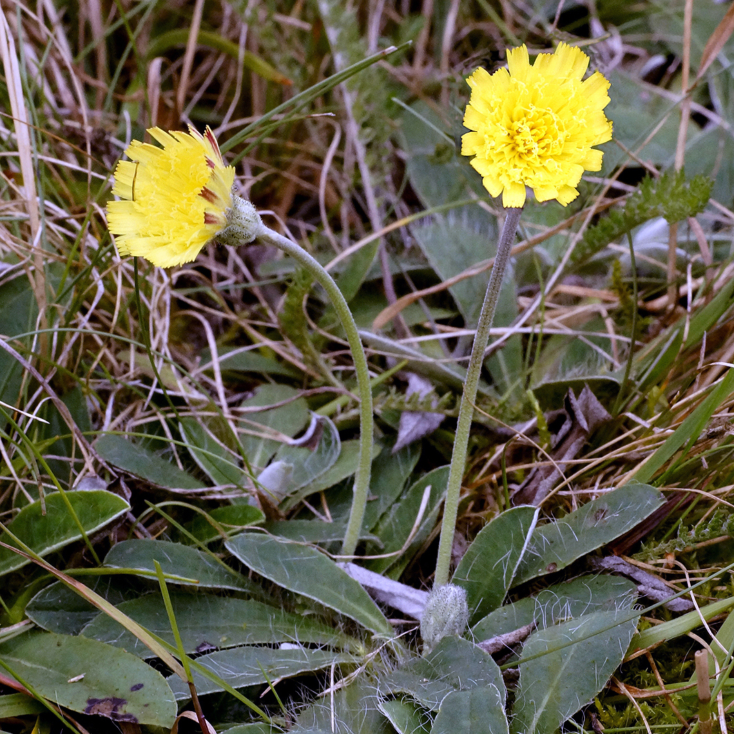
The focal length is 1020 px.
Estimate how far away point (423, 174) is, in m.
0.245
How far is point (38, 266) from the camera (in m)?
0.198
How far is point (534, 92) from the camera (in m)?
0.147
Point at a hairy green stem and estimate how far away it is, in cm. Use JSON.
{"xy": [471, 398], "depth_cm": 16.2}
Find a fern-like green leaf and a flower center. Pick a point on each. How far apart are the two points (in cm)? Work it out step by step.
Fern-like green leaf: at (648, 208), depth ≈ 18.9 cm
Flower center: at (536, 135), depth ≈ 14.5 cm
Offset in the image plane ≈ 2.8 cm
Depth offset = 18.9 - 14.5 = 4.4 cm
Distance = sqrt(offset in the image plane^2 + depth offset^2) = sqrt(2.8^2 + 4.4^2) = 5.2 cm
